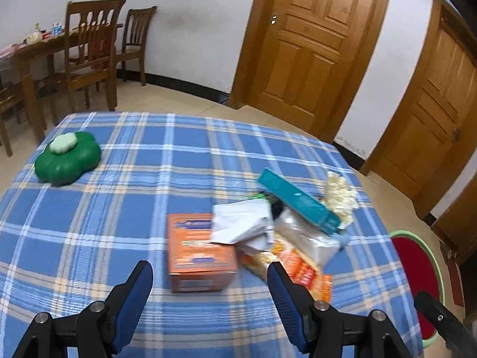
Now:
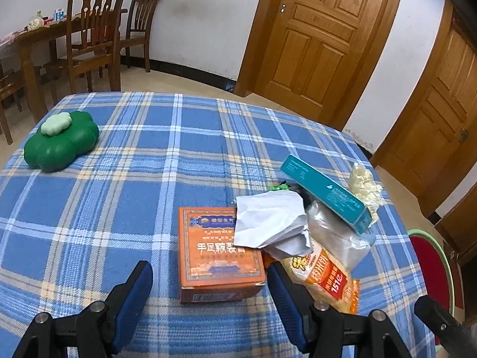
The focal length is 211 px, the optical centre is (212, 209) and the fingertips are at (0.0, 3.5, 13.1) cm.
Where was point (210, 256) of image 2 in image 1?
[192, 250]
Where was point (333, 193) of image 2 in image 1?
[300, 200]
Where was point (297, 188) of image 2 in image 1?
[273, 197]
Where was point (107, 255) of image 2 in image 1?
[112, 255]
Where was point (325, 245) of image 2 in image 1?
[297, 244]
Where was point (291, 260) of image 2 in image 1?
[264, 256]
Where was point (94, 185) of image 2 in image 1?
[99, 198]
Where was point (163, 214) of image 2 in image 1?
[157, 221]
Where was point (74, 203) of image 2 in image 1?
[82, 213]
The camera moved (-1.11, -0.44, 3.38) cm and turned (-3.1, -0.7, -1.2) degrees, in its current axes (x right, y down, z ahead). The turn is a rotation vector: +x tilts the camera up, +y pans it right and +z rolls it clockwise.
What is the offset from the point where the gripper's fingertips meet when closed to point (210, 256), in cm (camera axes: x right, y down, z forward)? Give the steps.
Match in image 1: (192, 250)
Lens distortion: small
Corrected for the turn = (192, 250) rotated by (3.1, 0.7, 1.2) degrees = (194, 238)
Parallax in y = 238 − 256 = -18 px
Pixels from centre = 238 − 209 = 29 px
Depth = (focal length × move down − pixels from centre × move ahead) ÷ parallax = (211 × (-0.44) − 29 × 3.38) ÷ (-18) = (-92.84 − 98.02) ÷ (-18) = -190.86 ÷ (-18) = 10.6 cm
Right of the camera = (x − centre x) × depth ÷ focal length = (210 − 212) × 10.6 ÷ 211 = -0.1 cm
Down from the camera = (y − centre y) × depth ÷ focal length = (256 − 209) × 10.6 ÷ 211 = 2.4 cm
Offset = (right, down, depth) − fingertips = (-0.1, 2.4, 10.6) − (0.0, 3.5, 13.1) = (-0.1, -1.1, -2.5) cm
Between the fingers? maybe
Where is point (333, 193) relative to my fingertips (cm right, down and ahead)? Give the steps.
Match in image 1: (300, 200)
Lens distortion: too large to triangulate
Depth ≈ 14.3 cm
Right of the camera ≈ 9.3 cm
Down from the camera ≈ -1.2 cm
Offset = (right, down, depth) − fingertips = (9.3, -1.2, 14.3) − (0.0, 3.5, 13.1) = (9.3, -4.7, 1.2) cm
Between the fingers? no
